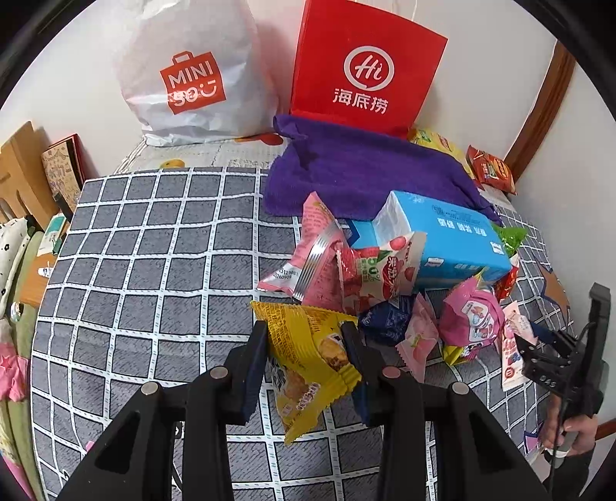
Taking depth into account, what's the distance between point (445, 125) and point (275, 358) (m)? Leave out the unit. 0.640
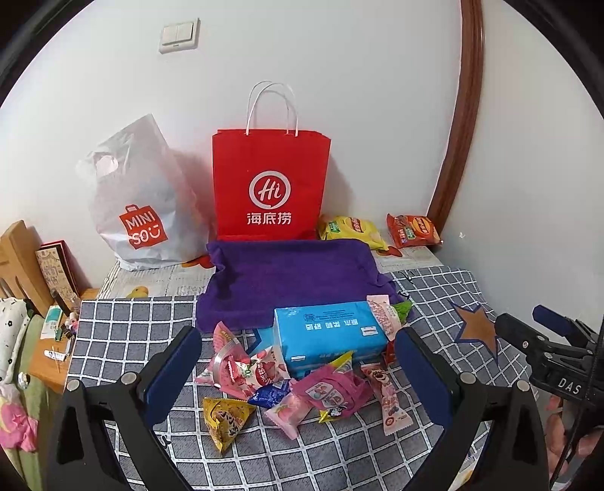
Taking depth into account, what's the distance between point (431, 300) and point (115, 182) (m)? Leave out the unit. 0.681
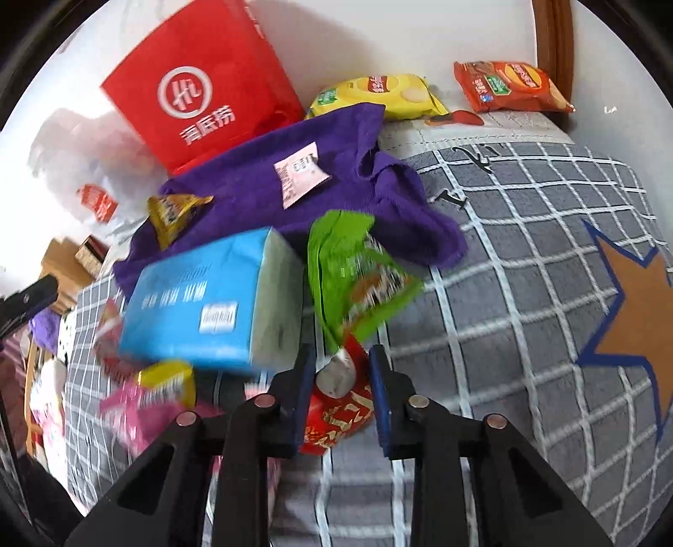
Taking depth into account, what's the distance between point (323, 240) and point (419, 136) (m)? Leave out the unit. 0.215
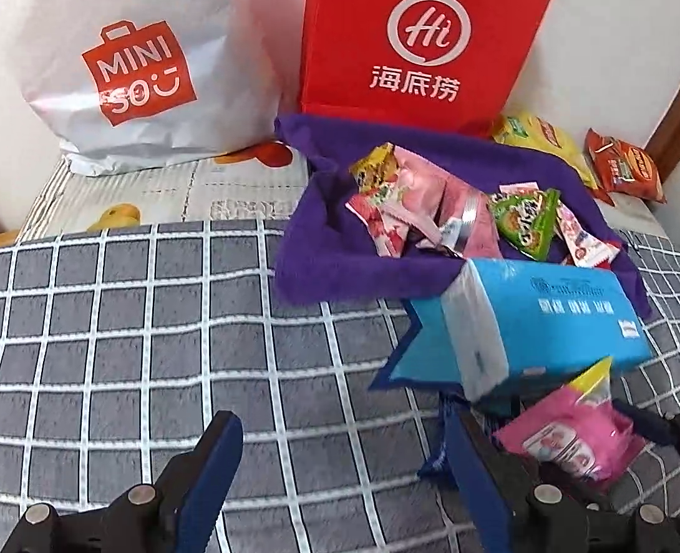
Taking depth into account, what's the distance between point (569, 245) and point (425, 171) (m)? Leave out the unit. 0.161
